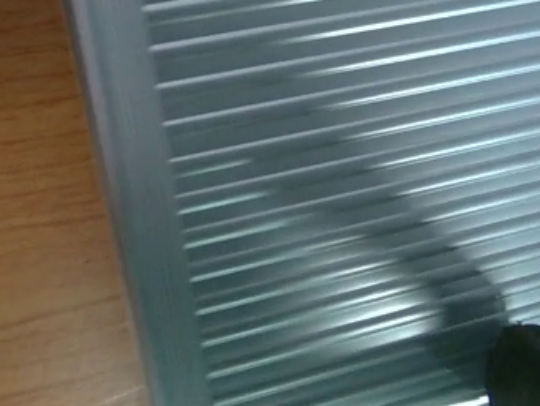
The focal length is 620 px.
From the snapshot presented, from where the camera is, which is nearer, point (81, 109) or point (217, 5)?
point (217, 5)

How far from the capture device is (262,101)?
0.263ft

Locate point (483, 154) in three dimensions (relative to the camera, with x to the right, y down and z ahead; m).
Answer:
(0.031, -0.007, 0.093)

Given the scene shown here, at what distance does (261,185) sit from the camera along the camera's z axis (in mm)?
83

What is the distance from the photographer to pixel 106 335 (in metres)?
0.149

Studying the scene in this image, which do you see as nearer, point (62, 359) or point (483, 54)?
point (483, 54)

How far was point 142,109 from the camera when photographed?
0.075 m

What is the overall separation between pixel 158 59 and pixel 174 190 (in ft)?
0.055

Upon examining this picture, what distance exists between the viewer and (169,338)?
0.275 ft

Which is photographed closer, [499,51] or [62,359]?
[499,51]

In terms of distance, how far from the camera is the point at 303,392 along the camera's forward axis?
9.2 centimetres

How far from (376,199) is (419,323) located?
0.068ft

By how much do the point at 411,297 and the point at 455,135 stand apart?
0.025m

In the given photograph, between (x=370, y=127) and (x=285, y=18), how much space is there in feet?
0.063

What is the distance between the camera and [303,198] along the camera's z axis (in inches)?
3.36

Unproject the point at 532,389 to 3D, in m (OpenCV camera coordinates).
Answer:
(0.035, 0.025, 0.090)

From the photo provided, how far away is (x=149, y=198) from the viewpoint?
78 millimetres

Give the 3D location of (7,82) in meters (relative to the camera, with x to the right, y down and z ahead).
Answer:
(-0.057, -0.026, 0.127)

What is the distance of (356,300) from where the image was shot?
0.302 feet
